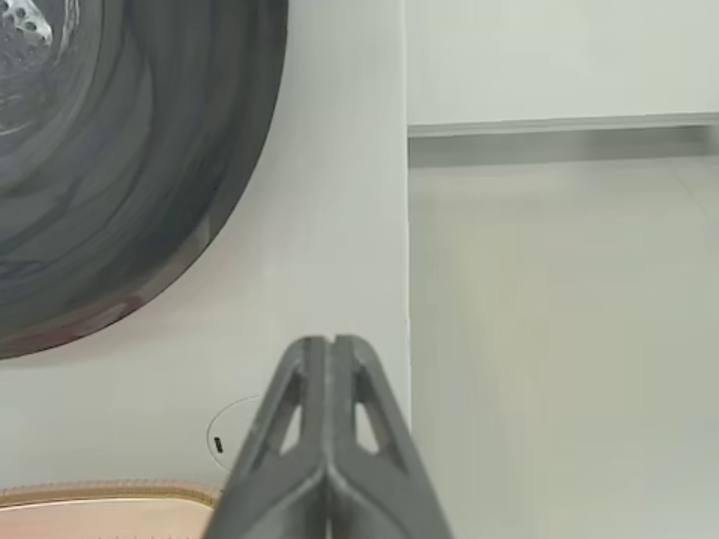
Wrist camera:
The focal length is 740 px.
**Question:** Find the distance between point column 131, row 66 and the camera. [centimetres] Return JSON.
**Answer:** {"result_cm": 41.7}

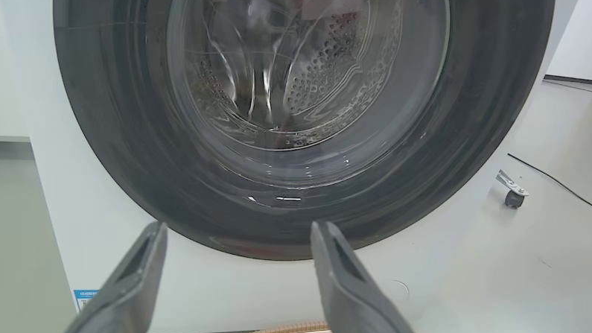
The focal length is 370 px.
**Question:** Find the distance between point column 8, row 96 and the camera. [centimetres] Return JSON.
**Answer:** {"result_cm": 95.3}

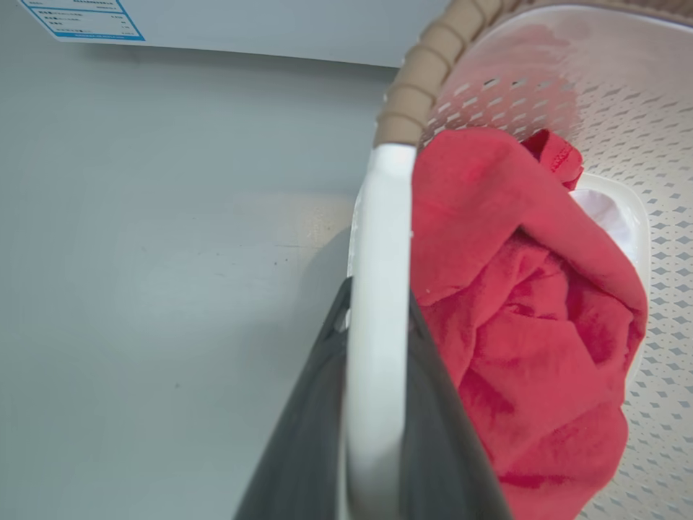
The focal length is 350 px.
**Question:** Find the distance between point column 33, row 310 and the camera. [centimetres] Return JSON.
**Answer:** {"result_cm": 24.4}

